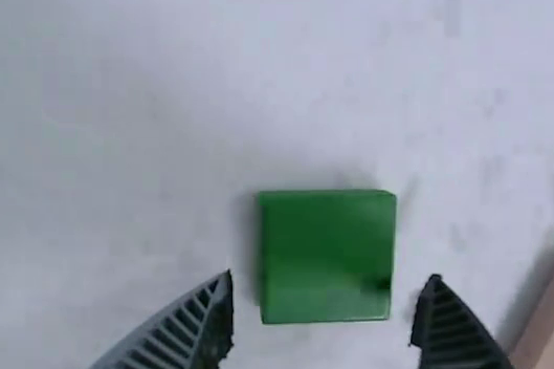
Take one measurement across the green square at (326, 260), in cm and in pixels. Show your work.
Real size ≈ 3.6 cm
Edges: (326, 190), (326, 322)
Size in pixels = 322 − 190 = 132 px
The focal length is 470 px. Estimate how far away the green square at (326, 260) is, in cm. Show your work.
Distance from the camera = focal length × real size / size in pixels = 470 × 3.6 / 132 = 12.8 cm
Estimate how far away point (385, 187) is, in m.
0.132
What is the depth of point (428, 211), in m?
0.135
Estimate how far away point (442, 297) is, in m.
0.107
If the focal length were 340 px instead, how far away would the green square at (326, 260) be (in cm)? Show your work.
Distance from the camera = focal length × real size / size in pixels = 340 × 3.6 / 132 = 9.3 cm
